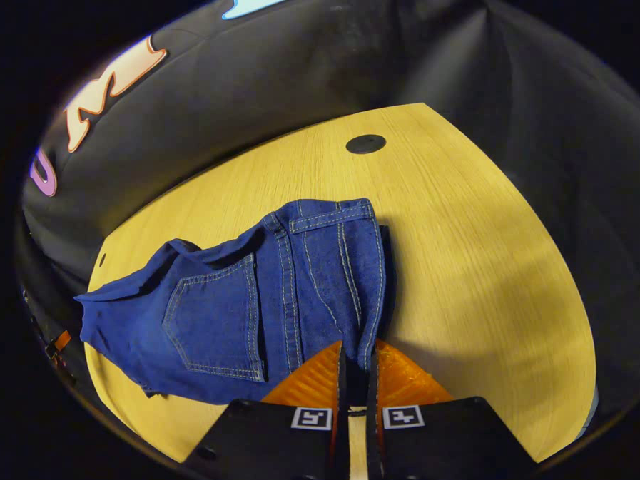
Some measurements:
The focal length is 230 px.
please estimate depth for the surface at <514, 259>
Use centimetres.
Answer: approx. 13.3 cm
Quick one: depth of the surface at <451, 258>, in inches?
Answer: approx. 6.2 in
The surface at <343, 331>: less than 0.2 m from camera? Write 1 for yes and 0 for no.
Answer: 1
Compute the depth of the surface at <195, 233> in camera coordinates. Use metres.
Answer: approx. 0.305 m
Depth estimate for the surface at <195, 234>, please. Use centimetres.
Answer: approx. 30.5 cm
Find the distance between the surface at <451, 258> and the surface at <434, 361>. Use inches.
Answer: approx. 3.6 in
